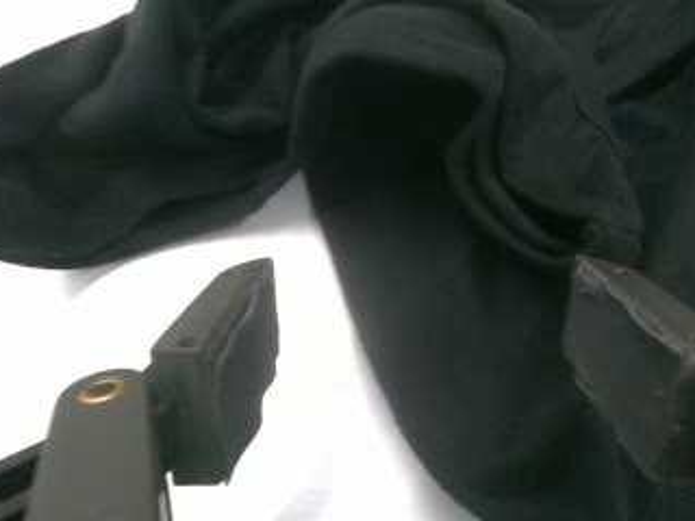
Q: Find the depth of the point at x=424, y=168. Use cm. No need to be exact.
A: 15 centimetres or so.
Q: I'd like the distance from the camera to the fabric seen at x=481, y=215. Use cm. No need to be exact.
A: Its depth is about 13 centimetres.
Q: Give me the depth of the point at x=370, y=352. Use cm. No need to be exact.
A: The depth is 12 centimetres.
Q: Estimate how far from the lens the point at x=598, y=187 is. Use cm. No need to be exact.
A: Roughly 14 centimetres from the viewpoint.
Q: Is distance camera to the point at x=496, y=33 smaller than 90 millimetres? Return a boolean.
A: False
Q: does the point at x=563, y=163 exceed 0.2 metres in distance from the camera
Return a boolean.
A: False
